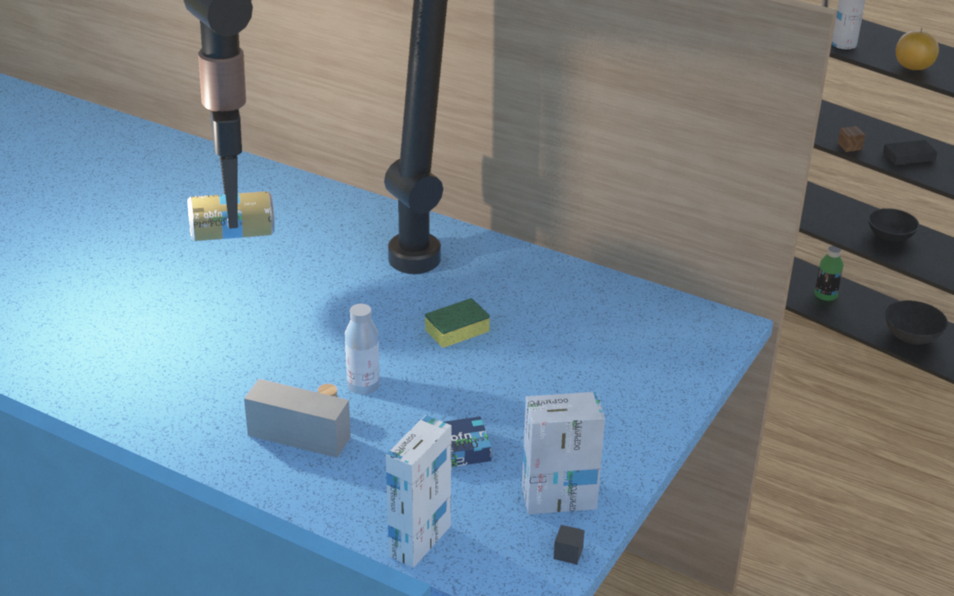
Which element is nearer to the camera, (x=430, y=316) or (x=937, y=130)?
(x=430, y=316)

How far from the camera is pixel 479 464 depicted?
6.362 ft

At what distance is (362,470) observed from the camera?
1926 mm

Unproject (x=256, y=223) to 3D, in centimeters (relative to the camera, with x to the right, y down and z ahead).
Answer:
(-32.4, -11.0, 206.0)

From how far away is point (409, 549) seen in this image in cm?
176.2

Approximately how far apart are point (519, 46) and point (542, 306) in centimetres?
41.5

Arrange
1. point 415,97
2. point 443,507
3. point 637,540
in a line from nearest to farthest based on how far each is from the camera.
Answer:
point 443,507
point 415,97
point 637,540

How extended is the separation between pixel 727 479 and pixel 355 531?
85.8cm

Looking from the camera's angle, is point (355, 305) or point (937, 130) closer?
point (355, 305)

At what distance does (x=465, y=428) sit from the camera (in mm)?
1959

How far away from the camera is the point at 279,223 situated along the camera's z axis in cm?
244.3

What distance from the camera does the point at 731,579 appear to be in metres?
2.564

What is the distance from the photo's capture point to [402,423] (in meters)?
2.008

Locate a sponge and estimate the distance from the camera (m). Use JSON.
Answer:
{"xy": [457, 322], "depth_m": 2.154}

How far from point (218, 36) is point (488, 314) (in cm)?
59.8

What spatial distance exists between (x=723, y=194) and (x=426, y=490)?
2.389 ft

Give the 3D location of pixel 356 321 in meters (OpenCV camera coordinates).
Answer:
(-0.172, 0.033, 1.996)

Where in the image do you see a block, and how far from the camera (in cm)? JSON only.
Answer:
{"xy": [297, 418], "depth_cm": 192.8}

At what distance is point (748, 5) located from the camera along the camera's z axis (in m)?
1.978
